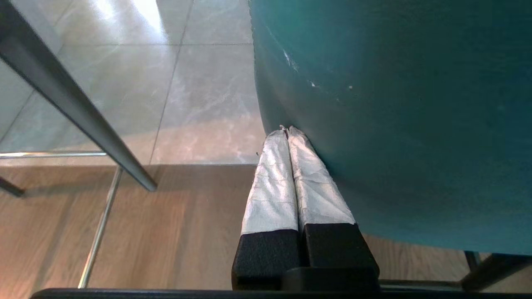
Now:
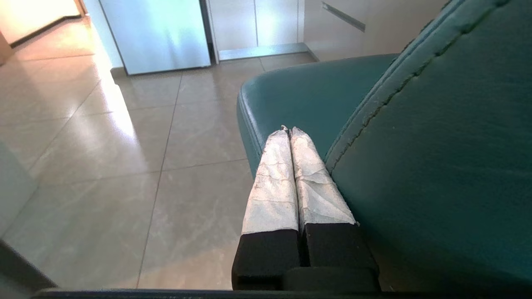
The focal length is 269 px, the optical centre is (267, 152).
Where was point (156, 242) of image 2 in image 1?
[173, 106]
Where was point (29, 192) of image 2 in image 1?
[56, 48]
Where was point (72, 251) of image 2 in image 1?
[99, 104]
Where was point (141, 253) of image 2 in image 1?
[159, 113]
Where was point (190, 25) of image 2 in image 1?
out of view
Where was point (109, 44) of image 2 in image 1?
out of view
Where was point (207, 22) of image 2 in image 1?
out of view
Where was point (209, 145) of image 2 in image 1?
[230, 26]
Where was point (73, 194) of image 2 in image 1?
[97, 55]
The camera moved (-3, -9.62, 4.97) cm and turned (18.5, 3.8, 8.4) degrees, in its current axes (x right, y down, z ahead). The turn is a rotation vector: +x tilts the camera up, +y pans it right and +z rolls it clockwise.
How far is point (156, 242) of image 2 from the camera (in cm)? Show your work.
Same point in image 1: (173, 106)
Lens distortion: small
Without the rotation = (173, 106) rotated by (-18.5, -3.8, -8.4) degrees = (152, 209)
Parallax in y = 209 - 242 = -33 px
Pixels from centre = 209 - 152 = 57 px
Depth = (focal length * move down - pixels from centre * move ahead) / parallax = (269 * (-9.62) - 57 * 4.97) / (-33) = (-2587.78 - 283.29) / (-33) = -2871.07 / (-33) = 87.0 cm
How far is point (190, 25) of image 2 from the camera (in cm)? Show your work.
Same point in image 1: out of view, so can't triangulate
Estimated depth ≈ 175.3 cm
